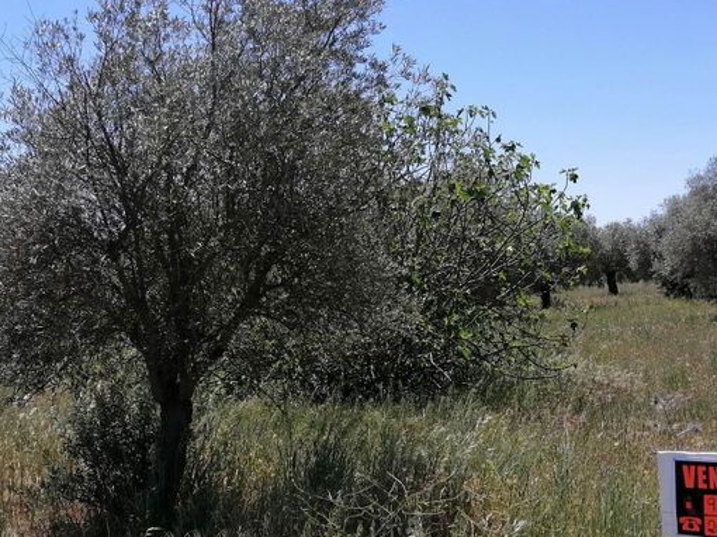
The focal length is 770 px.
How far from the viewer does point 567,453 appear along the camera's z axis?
20.5 feet

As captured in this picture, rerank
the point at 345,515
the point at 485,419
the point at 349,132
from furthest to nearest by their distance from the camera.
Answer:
1. the point at 485,419
2. the point at 349,132
3. the point at 345,515

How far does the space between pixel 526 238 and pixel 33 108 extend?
787 centimetres

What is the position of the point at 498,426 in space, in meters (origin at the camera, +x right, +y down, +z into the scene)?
(1.45, 1.65, 8.09)

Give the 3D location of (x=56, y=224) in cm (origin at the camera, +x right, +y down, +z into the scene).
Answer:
(-217, -32, 550)

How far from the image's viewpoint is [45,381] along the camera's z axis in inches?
241

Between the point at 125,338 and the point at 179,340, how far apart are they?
2.25ft

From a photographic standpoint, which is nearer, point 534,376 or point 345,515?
point 345,515

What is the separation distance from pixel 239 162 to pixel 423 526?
288 cm

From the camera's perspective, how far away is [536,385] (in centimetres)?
1182

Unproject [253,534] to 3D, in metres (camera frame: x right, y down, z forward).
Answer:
(-0.69, 1.77, 5.02)

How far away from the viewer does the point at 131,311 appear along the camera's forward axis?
19.6 ft

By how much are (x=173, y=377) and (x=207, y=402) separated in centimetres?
248

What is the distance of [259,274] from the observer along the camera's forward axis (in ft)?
19.9

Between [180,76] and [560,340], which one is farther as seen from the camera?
[560,340]

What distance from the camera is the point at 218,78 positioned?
230 inches

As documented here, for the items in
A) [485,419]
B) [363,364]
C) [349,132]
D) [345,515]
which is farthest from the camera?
[363,364]

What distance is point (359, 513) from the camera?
17.3 feet

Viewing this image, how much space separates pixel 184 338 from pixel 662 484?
391 centimetres

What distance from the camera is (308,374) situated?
10.1 m

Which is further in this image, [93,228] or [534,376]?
[534,376]

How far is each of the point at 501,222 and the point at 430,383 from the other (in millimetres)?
2662

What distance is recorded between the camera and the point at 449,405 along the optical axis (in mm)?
9475
